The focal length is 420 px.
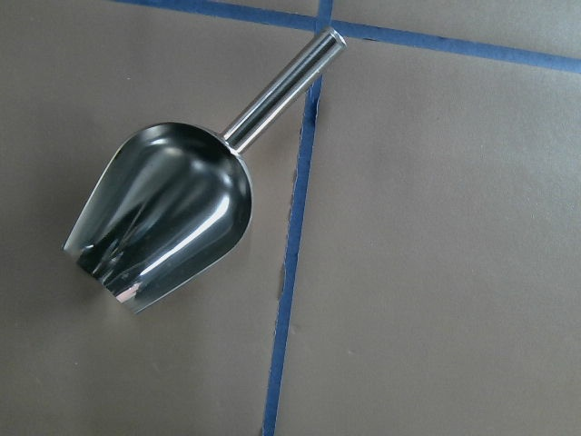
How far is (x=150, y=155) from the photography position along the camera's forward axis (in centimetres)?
27.6

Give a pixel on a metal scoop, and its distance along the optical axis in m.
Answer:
[163,218], 0.287 m

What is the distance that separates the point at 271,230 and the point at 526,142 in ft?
0.676

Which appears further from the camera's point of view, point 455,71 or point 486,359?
point 486,359

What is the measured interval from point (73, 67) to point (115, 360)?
0.221 m

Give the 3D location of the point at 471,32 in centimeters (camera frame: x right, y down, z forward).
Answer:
(13.2, -13.6, 30.8)

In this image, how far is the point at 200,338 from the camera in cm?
32.8

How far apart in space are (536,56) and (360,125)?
0.141 m

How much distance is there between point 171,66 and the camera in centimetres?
30.1

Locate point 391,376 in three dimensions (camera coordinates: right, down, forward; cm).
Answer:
(8.1, 13.0, 34.0)

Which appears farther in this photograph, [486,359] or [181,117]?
[486,359]

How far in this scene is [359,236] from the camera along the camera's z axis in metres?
0.324

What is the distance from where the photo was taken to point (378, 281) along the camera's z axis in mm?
329

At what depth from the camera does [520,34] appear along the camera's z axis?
0.310 m

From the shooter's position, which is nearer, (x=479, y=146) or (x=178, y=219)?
(x=178, y=219)

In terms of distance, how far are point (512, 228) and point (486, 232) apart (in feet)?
0.070

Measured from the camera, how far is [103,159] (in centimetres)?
30.8

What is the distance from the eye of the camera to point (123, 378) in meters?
0.329
